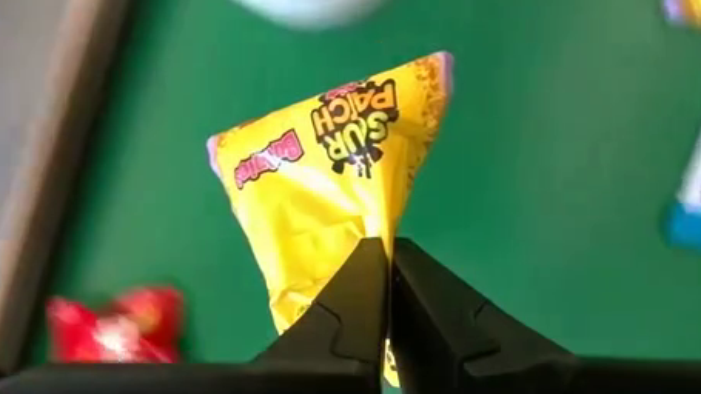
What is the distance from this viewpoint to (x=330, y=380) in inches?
1.38

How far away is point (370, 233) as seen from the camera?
0.355ft

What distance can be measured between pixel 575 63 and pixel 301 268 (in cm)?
15.8

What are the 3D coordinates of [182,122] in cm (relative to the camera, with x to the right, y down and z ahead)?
(-8.6, -3.8, 25.3)

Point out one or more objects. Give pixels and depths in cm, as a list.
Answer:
- yellow candy packet [333, 180]: 10.9 cm

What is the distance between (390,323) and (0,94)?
163.4cm

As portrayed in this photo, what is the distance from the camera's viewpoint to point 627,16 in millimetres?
204

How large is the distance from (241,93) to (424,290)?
0.19 metres

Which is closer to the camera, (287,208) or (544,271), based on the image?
(287,208)

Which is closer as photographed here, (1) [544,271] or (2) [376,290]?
(2) [376,290]

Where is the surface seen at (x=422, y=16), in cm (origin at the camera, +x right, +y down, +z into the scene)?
(3.3, -8.3, 22.6)

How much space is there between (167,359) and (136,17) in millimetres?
178

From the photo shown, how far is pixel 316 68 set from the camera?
237 millimetres

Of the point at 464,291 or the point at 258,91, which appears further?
the point at 258,91

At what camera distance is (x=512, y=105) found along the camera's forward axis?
214 millimetres

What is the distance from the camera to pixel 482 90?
0.713 ft

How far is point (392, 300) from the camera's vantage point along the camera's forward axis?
3.55 inches

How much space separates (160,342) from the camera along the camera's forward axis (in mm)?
238
